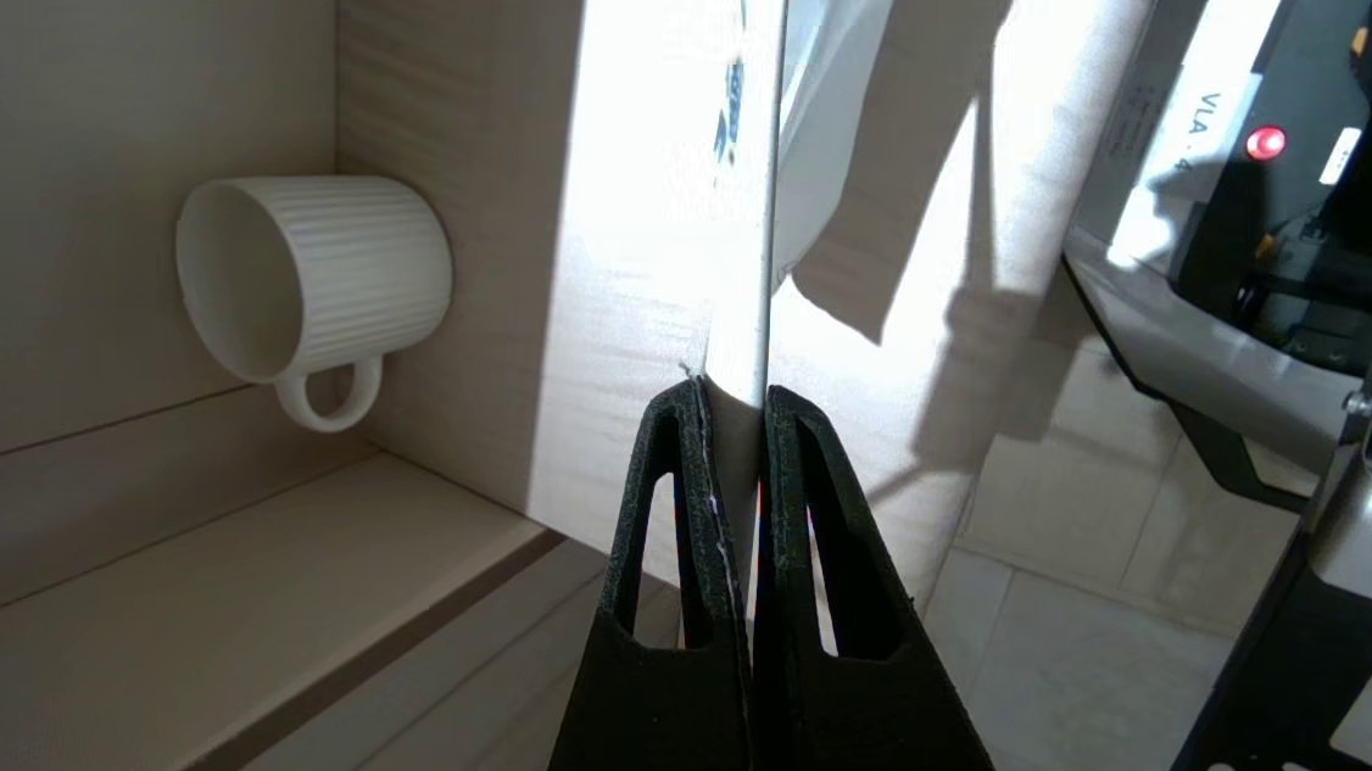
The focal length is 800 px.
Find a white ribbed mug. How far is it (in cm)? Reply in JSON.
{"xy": [311, 278], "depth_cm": 33.2}
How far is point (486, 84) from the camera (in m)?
0.37
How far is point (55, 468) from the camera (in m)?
0.35
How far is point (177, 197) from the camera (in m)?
0.36
